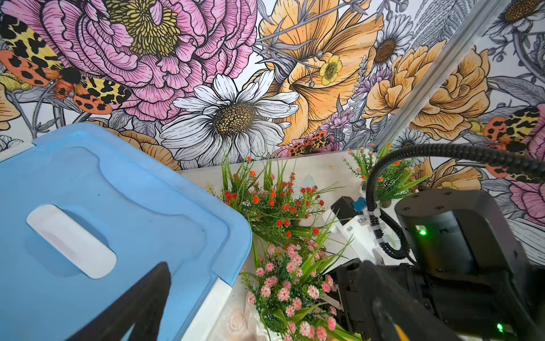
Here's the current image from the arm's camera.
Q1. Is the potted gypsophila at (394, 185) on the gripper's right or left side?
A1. Right

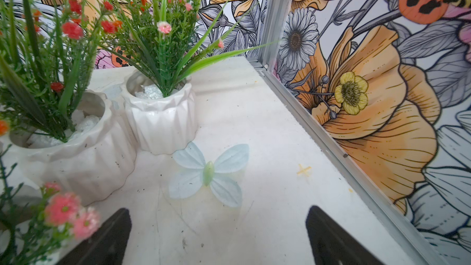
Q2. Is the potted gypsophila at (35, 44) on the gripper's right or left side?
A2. Left

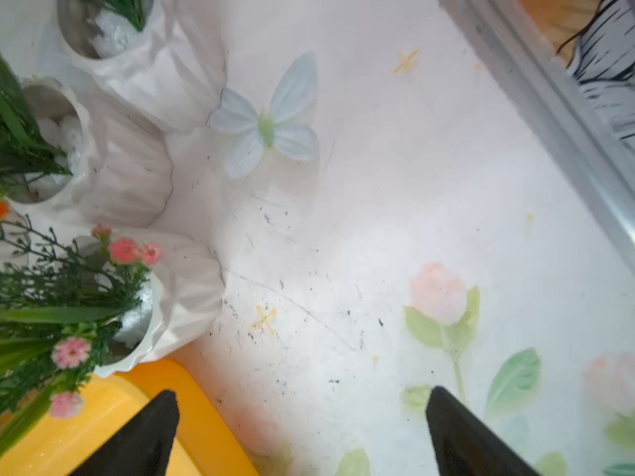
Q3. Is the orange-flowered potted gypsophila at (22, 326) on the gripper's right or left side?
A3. Left

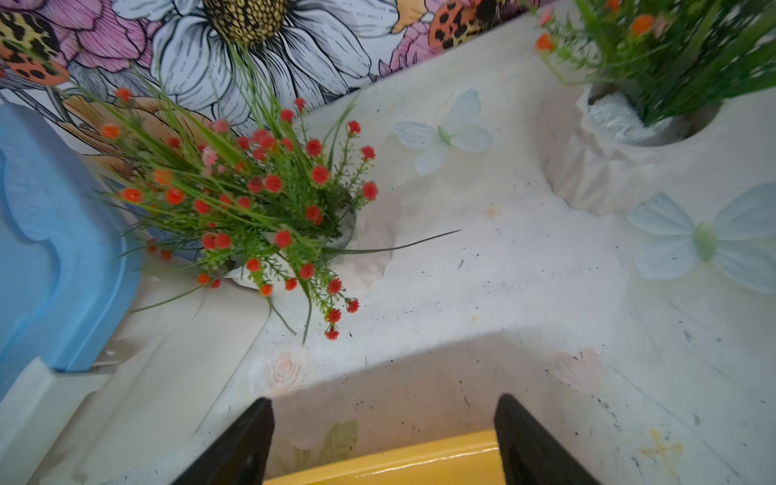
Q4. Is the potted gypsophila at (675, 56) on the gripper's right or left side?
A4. Right

